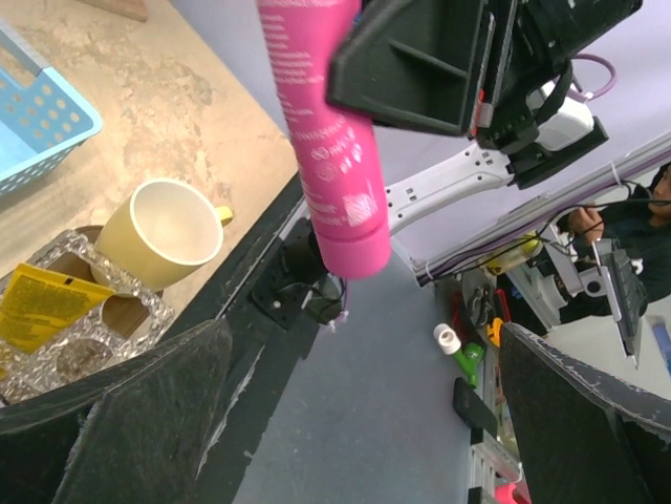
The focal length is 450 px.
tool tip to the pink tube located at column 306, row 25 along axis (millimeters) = 40
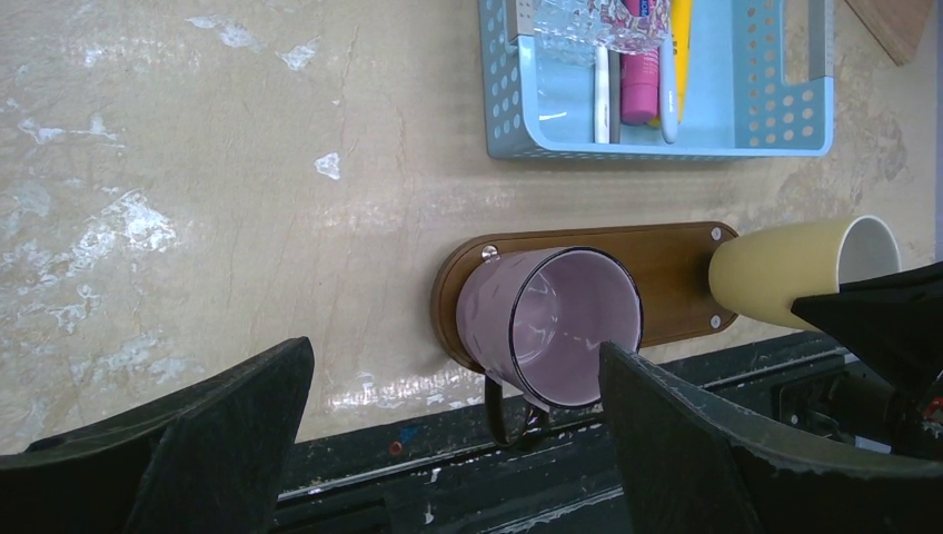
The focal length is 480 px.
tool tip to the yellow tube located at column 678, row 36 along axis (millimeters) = 317
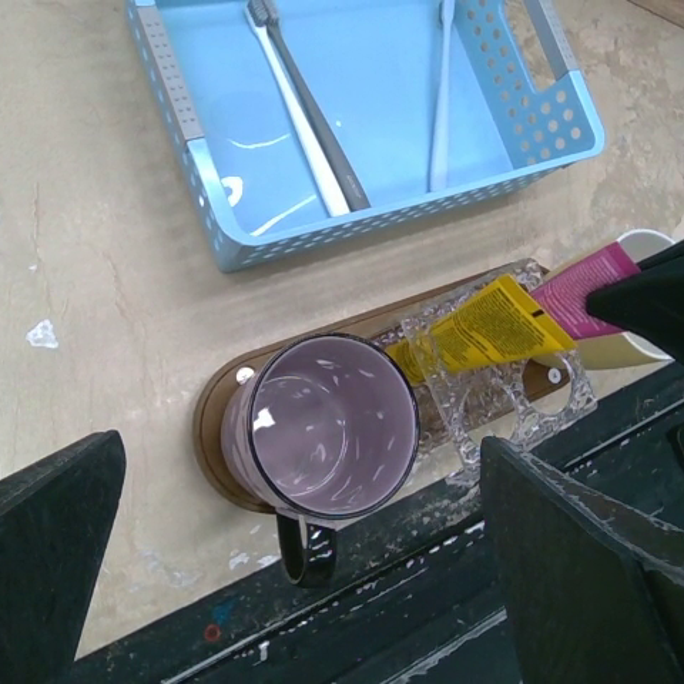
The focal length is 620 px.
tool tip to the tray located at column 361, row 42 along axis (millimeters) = 416
